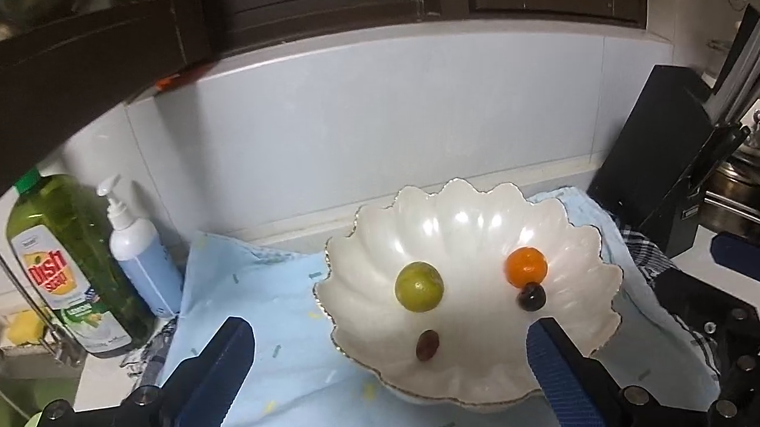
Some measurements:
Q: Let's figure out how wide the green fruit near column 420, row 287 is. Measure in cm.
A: 5 cm.
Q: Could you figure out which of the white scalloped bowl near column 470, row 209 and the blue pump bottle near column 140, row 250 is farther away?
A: The white scalloped bowl.
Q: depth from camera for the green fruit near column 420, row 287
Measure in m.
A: 0.33 m.
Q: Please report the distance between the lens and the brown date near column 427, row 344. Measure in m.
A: 0.31 m.
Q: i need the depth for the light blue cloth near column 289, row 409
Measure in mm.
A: 280 mm.
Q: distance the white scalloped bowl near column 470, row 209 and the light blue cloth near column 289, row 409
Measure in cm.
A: 30 cm.
